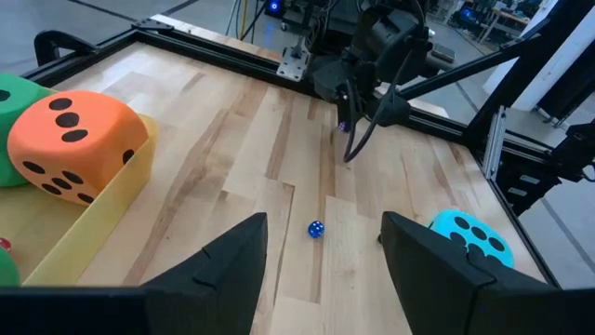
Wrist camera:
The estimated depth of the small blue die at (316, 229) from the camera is 13.6 inches.
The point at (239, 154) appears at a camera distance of 16.6 inches.
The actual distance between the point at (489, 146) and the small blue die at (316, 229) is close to 17.9 inches.
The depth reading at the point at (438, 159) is 22.7 inches.
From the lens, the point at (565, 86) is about 135.0 inches away.
